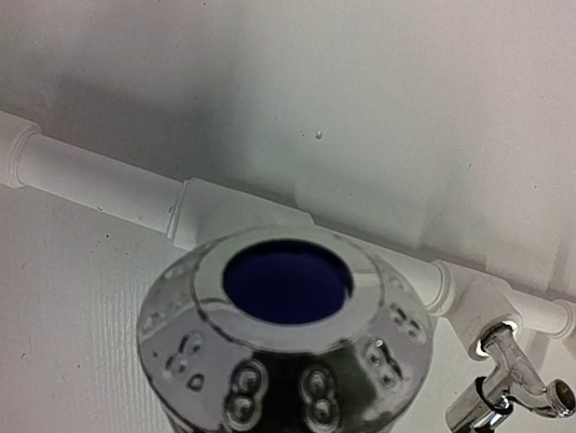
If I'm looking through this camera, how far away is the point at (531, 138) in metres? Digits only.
0.238

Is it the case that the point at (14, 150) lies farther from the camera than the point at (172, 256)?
No

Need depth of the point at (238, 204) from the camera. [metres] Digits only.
0.169

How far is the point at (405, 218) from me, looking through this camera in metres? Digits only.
0.217

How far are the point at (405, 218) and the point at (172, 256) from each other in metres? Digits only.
0.138

